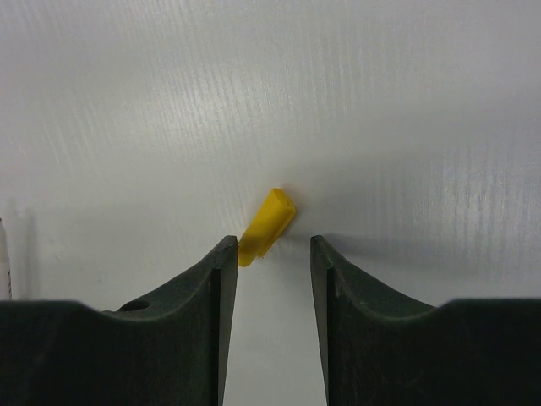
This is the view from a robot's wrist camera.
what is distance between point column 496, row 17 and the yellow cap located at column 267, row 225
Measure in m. 0.109 metres
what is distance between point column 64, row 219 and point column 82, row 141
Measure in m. 0.053 metres
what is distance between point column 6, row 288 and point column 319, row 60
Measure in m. 0.258 metres
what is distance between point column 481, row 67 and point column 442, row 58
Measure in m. 0.013 metres
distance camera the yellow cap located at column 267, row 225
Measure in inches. 5.8 inches
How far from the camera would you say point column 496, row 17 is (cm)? 10.5 centimetres
